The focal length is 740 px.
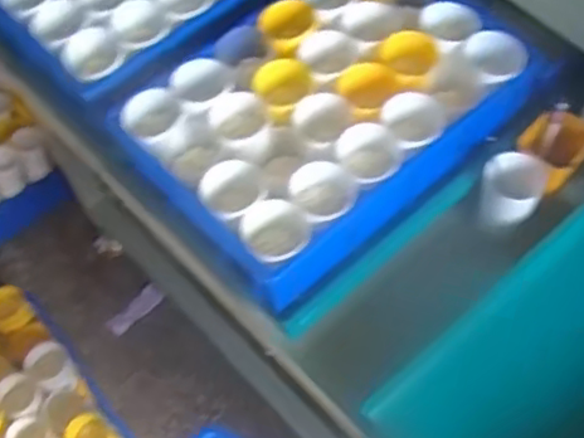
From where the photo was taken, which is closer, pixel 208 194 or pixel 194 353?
pixel 208 194

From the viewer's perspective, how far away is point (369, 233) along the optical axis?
78.6cm

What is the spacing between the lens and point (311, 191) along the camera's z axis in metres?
0.745

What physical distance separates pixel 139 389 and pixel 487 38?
35.35 inches

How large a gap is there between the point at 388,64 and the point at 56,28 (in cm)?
37.1

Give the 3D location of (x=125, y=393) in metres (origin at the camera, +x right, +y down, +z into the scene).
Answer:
(-0.309, 0.324, 1.356)

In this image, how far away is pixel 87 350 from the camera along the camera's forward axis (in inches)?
54.84

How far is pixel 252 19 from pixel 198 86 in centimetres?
9.7

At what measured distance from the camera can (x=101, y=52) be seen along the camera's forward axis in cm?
85.5

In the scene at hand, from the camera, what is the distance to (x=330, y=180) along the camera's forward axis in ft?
2.475

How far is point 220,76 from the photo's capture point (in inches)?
32.46

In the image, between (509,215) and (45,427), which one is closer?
(509,215)

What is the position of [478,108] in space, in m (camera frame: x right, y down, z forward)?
(0.195, -0.113, 0.787)

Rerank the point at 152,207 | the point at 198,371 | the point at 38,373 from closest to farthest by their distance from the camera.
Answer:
the point at 152,207 → the point at 38,373 → the point at 198,371

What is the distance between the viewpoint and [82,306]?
4.678ft

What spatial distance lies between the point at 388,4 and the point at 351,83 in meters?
0.113

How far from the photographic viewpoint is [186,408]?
53.53 inches

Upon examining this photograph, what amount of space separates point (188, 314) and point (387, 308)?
0.565 meters

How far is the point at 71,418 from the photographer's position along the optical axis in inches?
42.91

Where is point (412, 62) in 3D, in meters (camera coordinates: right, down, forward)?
(0.129, -0.165, 0.811)

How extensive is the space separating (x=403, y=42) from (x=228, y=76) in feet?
0.626

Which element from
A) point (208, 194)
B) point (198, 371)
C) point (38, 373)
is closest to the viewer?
point (208, 194)

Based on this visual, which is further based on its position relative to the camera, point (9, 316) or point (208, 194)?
point (9, 316)
